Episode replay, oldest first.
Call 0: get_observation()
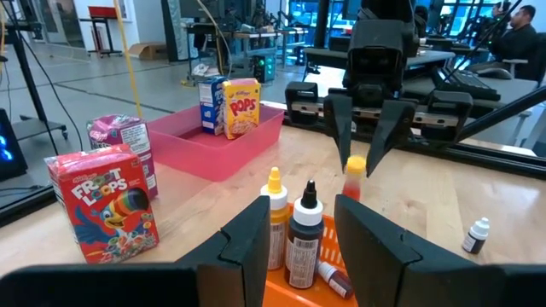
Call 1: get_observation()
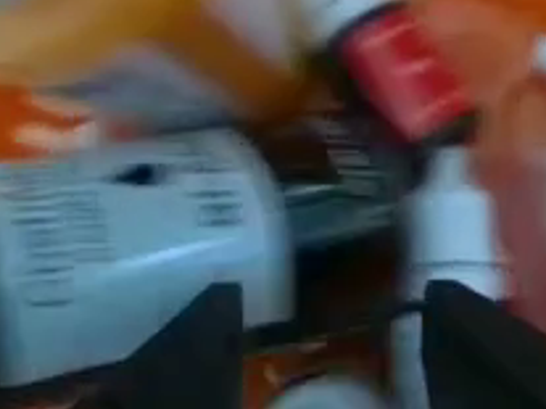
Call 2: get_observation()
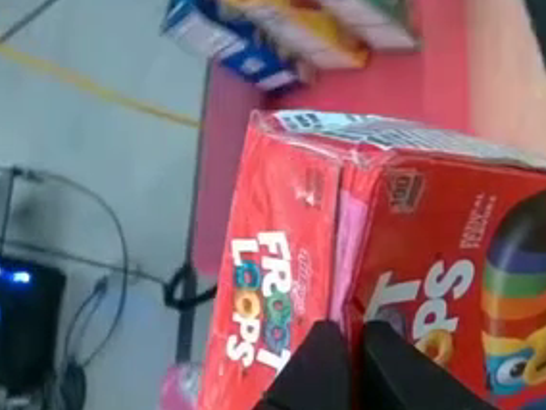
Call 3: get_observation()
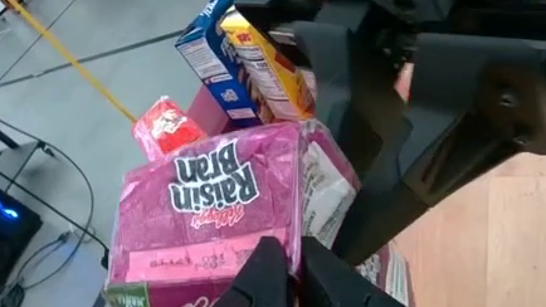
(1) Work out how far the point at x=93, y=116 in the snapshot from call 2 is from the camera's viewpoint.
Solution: around 107.5 inches
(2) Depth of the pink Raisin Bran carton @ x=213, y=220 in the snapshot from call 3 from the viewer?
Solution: around 4.3 inches
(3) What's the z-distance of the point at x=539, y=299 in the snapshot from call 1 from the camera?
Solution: around 5.2 inches
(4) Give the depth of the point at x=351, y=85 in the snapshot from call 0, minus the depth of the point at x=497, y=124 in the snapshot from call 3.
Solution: 6.5 inches
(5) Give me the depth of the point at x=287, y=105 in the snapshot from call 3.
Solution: around 15.8 inches
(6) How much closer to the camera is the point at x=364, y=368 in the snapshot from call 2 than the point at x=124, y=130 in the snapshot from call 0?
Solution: 10.0 inches
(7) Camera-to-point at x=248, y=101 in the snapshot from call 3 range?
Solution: around 16.3 inches
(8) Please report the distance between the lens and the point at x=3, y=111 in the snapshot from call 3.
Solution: around 146.7 inches
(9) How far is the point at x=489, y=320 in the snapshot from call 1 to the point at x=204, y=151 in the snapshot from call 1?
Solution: around 1.6 inches
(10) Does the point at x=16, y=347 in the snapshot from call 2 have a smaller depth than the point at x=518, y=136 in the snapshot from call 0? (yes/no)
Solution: no
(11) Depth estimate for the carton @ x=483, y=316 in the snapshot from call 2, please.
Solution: around 4.9 inches
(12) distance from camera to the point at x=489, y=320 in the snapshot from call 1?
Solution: around 3.7 inches
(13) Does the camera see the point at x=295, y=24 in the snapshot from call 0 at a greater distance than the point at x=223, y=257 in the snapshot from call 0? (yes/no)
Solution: yes
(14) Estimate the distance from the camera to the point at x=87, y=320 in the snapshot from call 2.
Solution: around 89.3 inches
